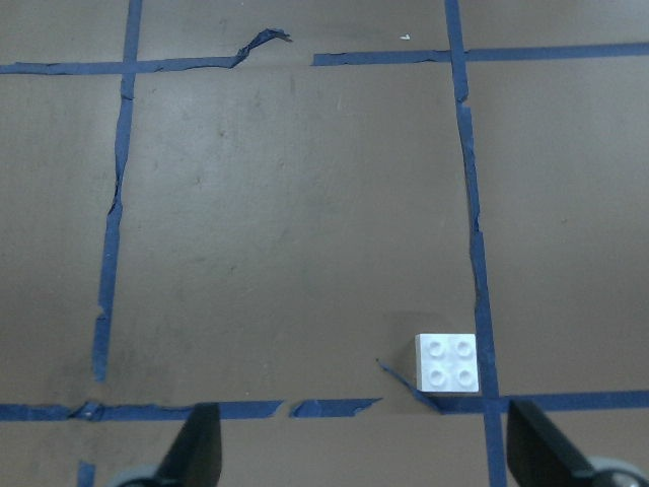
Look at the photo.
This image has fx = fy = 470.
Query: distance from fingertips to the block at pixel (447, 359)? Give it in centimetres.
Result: 12.1 cm
